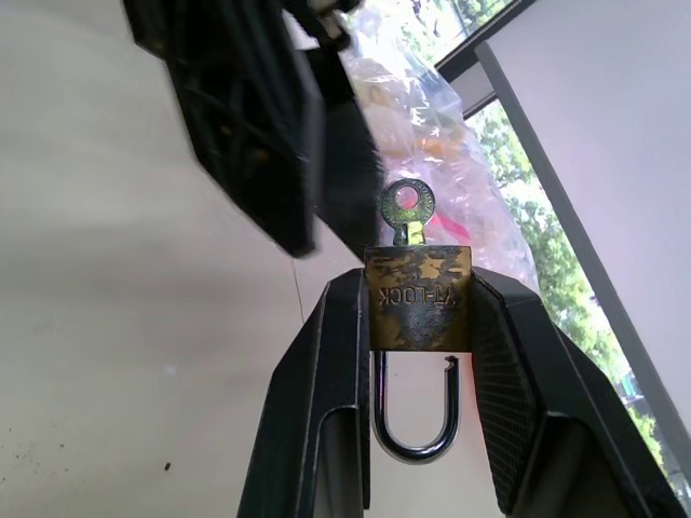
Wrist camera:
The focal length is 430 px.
Estimate depth: the brass padlock at x=420, y=298. [m] Just the number. 0.094
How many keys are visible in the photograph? One key
Give me the depth of pixel x=41, y=473. [m] Just the number. 0.160
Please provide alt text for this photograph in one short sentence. Black robotic gripper jaws work at a light-coloured surface near a window, with one pair holding an upside-down padlock.
Out of pixel x=66, y=430 and the key at x=409, y=210, which one is the farther away? pixel x=66, y=430
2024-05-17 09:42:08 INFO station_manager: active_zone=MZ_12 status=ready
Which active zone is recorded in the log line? MZ_12
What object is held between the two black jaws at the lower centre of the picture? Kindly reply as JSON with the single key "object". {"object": "padlock"}
